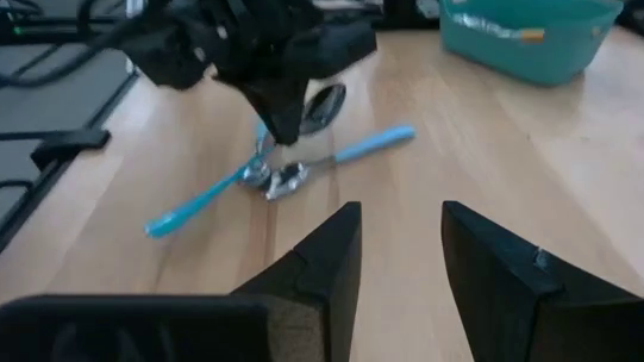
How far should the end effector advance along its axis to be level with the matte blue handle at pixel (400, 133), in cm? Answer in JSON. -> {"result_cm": 24.9}
